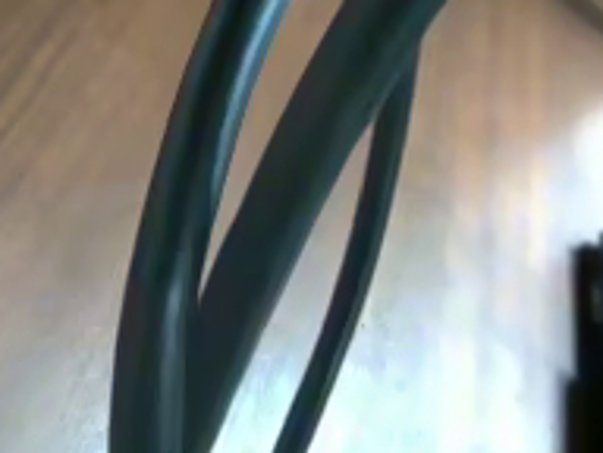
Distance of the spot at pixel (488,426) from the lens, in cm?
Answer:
49.0
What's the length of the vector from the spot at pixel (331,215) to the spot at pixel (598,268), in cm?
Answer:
20.7
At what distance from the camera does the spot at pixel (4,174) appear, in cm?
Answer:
37.0
